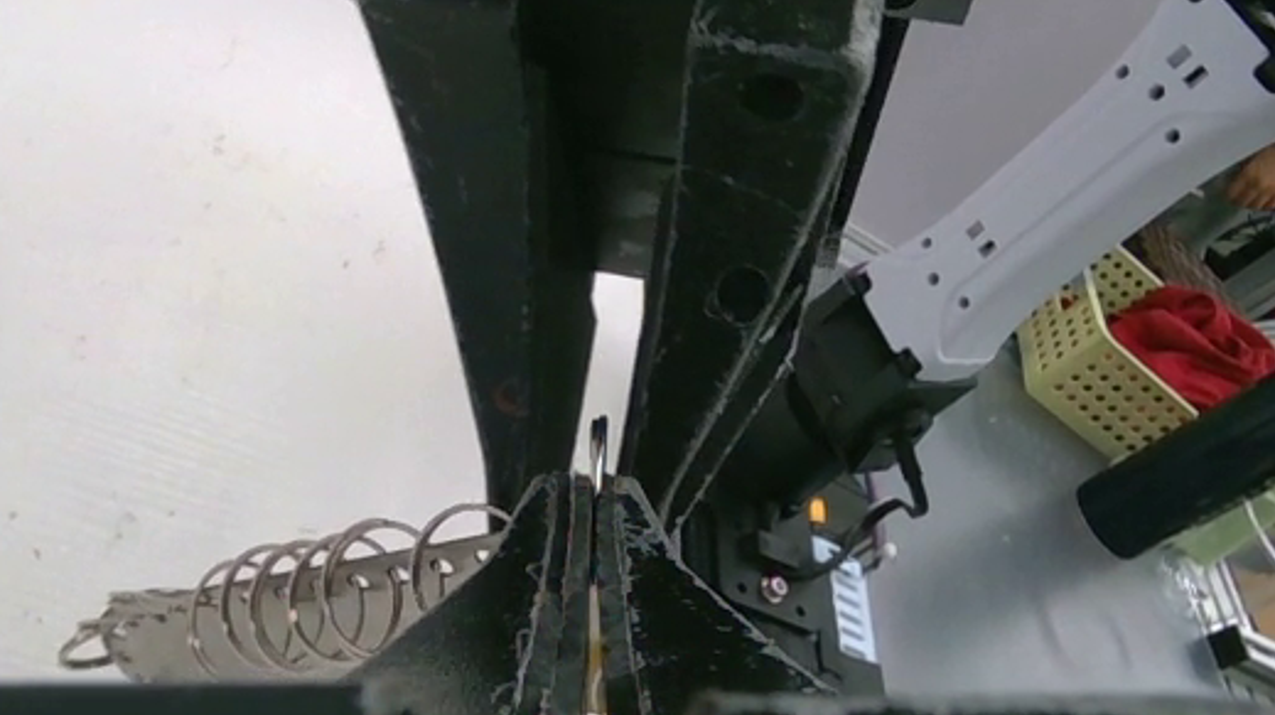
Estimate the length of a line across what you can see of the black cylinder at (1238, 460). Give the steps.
Real size ≈ 6.8 cm
Edge pixels: (1212, 410), (1257, 495)
Size in pixels = √((1257 - 1212)² + (495 - 410)²) = 96 px
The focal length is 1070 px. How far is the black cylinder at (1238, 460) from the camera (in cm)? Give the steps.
Depth = focal length · real size / size in pixels = 1070 · 6.8 / 96 = 75.8 cm
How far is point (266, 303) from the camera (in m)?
0.501
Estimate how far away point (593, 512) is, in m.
0.126
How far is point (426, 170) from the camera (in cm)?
15.7
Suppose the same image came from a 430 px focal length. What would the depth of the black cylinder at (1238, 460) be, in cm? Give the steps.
Depth = focal length · real size / size in pixels = 430 · 6.8 / 96 = 30.5 cm
